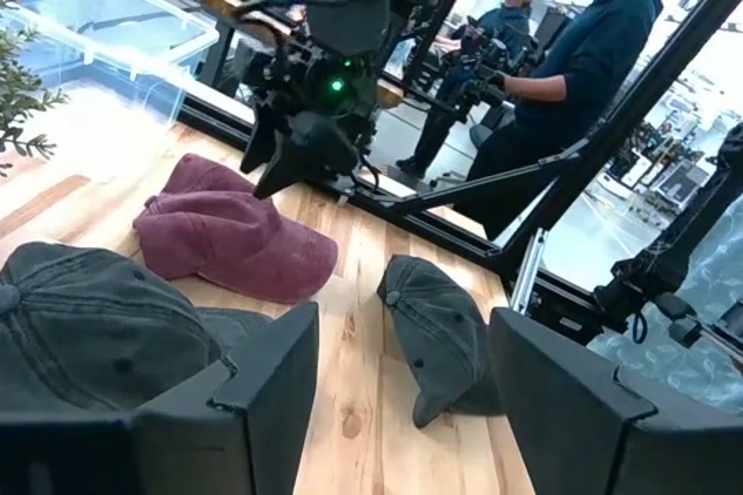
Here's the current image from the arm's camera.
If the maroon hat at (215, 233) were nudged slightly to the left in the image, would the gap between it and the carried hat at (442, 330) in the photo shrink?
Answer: No.
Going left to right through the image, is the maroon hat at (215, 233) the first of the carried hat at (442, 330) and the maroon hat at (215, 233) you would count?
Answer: Yes.
